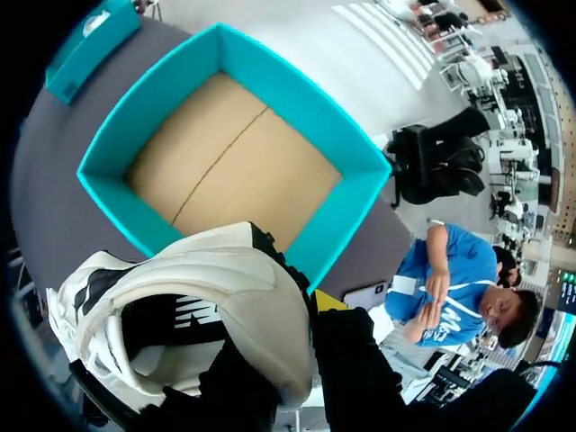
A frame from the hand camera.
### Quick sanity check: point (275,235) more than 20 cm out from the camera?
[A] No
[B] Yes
B

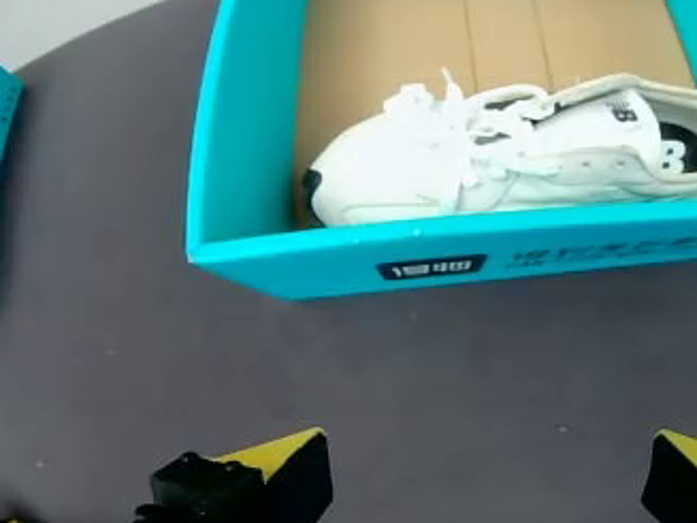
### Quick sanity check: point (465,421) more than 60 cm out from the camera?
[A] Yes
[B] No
B

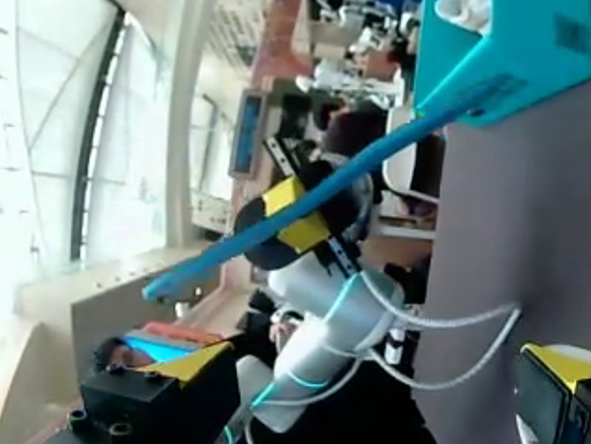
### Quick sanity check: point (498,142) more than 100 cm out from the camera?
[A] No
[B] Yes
A

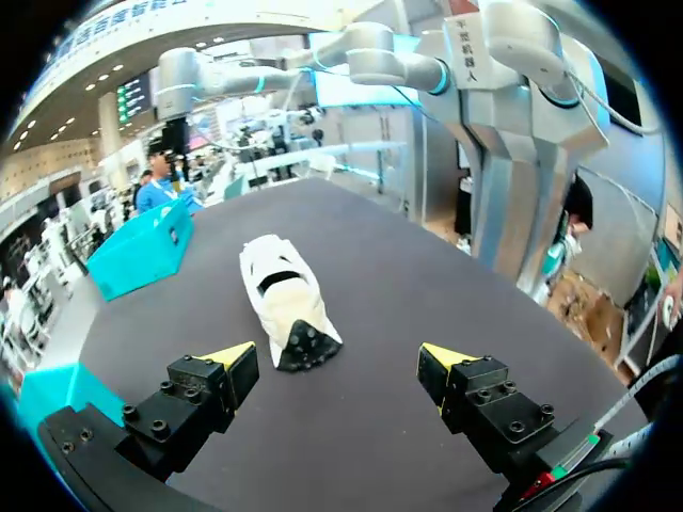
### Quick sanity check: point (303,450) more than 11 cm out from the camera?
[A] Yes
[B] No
A

